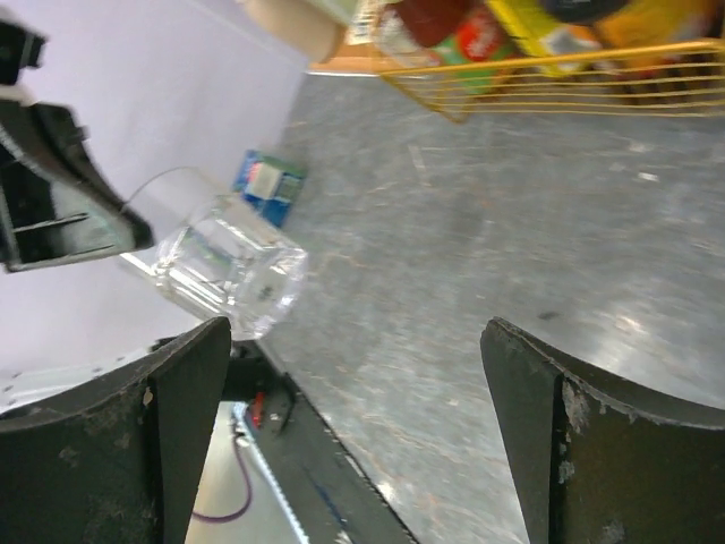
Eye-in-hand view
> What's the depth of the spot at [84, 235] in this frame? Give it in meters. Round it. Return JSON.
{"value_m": 0.25}
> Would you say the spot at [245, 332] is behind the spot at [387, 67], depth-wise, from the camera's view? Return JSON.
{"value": false}
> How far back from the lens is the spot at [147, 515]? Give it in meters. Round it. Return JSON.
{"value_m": 0.09}
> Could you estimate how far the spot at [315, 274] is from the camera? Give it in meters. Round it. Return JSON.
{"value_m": 0.60}
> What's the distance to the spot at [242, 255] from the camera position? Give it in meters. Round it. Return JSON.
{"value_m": 0.24}
